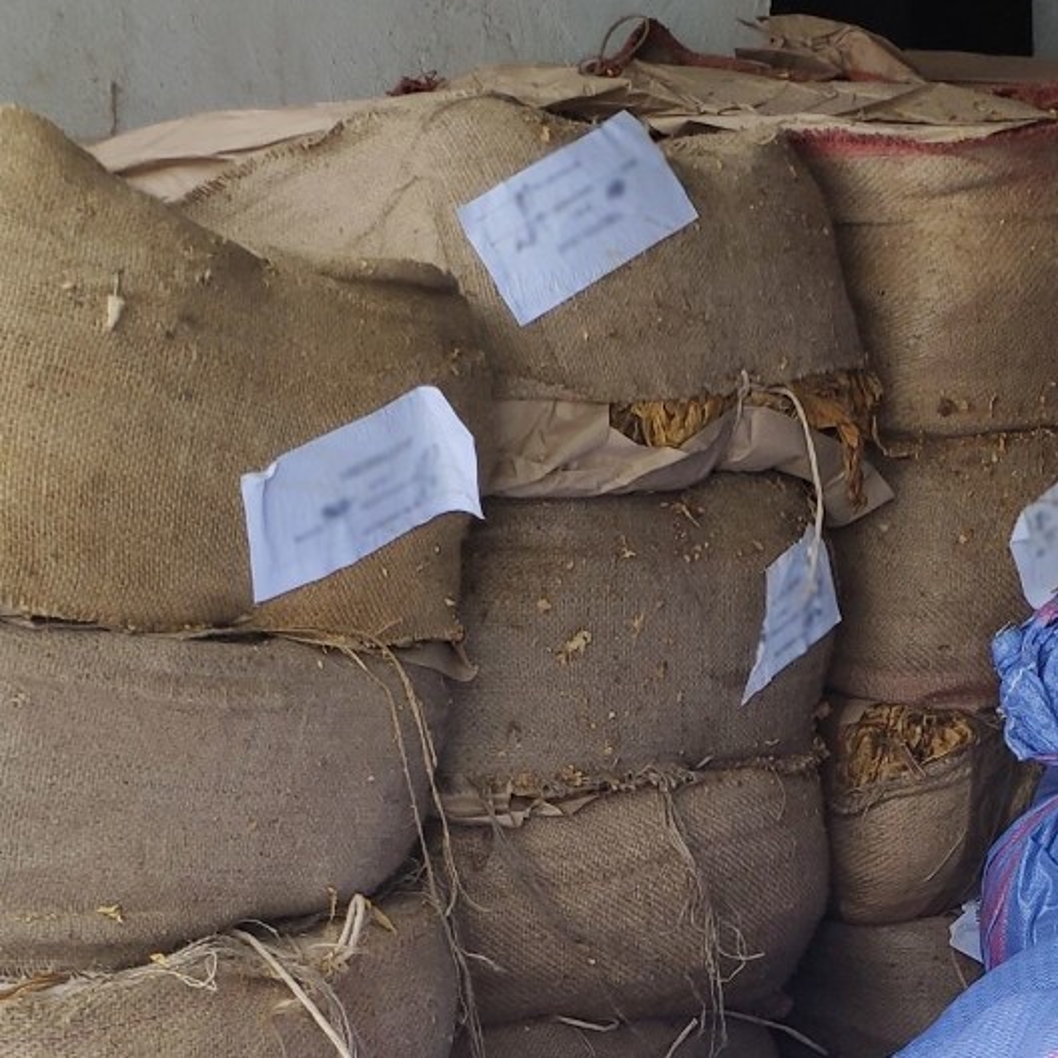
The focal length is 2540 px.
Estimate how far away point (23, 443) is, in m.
2.608
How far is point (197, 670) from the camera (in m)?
2.705
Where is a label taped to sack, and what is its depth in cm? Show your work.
Location: (357, 491)
Edges: (249, 554), (467, 429)
Apparent span = √((467 - 249)² + (554 - 429)²) = 251 px
Actual span ≈ 27.8 cm
Distance = focal length · actual span / apparent span = 2540 · 27.8 / 251 = 281.3 cm
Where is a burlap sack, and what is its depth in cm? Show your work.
Location: (612, 323)
Edges: (197, 191), (852, 317)
Apparent span = √((852 - 197)² + (317 - 191)²) = 667 px
Actual span ≈ 81.7 cm
Distance = focal length · actual span / apparent span = 2540 · 81.7 / 667 = 311.1 cm
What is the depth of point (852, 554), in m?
3.473
